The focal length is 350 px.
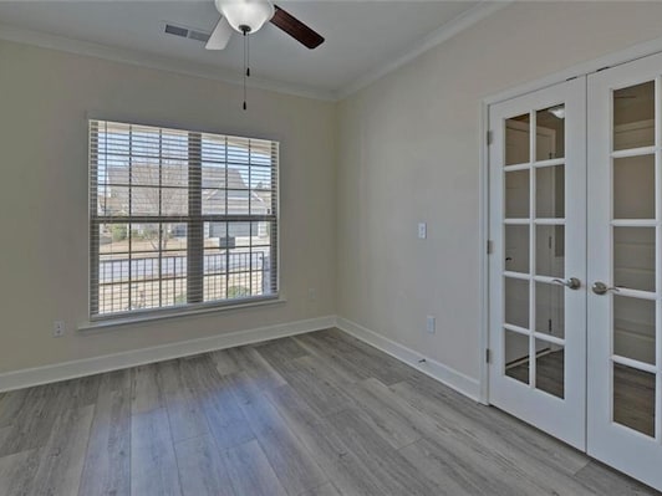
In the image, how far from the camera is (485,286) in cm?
253

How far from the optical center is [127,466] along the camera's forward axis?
1939 millimetres

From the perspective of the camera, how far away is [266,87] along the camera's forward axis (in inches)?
151

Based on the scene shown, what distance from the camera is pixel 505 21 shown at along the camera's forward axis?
235 cm

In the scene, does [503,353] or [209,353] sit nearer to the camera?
[503,353]

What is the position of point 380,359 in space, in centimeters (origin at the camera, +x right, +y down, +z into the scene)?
(48, 108, 337)

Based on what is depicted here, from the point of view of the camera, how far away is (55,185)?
2.98 m

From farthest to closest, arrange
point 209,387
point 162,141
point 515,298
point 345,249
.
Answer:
1. point 345,249
2. point 162,141
3. point 209,387
4. point 515,298

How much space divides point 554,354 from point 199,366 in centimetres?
286

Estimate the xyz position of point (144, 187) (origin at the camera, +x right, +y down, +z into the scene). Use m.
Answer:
(-1.74, -0.57, 3.31)

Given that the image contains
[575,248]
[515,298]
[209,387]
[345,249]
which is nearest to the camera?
[575,248]

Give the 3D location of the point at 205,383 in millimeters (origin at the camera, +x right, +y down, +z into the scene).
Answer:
(-1032, 1122, 2922)

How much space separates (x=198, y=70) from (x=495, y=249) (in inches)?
126

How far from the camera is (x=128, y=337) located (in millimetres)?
3289

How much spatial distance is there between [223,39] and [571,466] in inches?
132

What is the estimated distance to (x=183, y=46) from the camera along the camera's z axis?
3087mm

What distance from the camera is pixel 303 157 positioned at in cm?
414

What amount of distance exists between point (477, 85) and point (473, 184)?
2.38 ft

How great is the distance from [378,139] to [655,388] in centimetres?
287

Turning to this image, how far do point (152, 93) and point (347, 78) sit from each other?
196 cm

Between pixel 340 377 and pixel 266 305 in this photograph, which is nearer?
pixel 340 377

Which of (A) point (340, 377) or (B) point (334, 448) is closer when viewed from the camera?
(B) point (334, 448)

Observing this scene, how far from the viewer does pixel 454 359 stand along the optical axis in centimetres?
279
